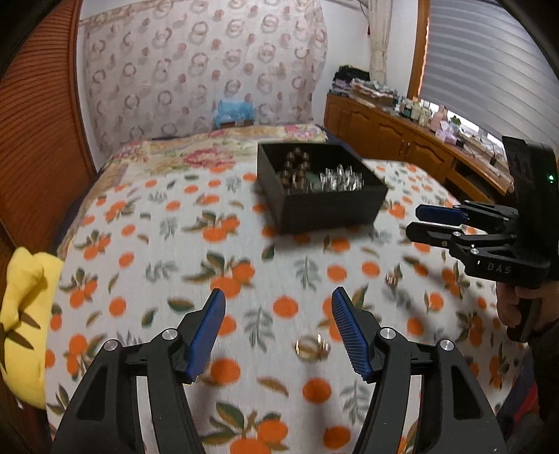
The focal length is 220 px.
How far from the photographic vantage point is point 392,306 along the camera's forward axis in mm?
177

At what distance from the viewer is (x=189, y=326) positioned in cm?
8.0

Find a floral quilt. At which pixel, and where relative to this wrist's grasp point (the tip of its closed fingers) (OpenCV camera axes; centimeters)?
[210,150], offset (-37.4, -50.7, 92.8)

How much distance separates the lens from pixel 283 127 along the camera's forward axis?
1333 mm

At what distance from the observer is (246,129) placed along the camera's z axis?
4.131 feet

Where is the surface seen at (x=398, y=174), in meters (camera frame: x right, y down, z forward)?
(0.244, -0.130, 0.377)

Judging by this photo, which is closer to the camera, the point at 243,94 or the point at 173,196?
the point at 173,196

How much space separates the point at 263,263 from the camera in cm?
20.3

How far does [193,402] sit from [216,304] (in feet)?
0.290

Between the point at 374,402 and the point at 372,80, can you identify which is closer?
the point at 374,402

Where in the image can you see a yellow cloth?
(24,314)

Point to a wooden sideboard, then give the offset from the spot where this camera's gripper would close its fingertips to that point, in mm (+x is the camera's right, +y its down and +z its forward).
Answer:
(402, 140), offset (895, -744, 1130)

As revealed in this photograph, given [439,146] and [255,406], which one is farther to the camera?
[439,146]

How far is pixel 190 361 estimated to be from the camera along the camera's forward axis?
63mm

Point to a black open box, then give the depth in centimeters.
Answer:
(328,206), 21.4 centimeters

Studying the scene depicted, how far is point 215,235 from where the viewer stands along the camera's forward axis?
22.4 cm

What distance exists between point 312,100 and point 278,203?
222.9cm

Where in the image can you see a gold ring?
[312, 346]

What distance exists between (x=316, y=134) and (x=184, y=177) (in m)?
1.238

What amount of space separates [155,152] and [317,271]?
1.242 meters

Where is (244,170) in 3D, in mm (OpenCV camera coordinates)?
(-54, -105, 321)

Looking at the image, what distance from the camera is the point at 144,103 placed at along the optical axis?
1.352 meters
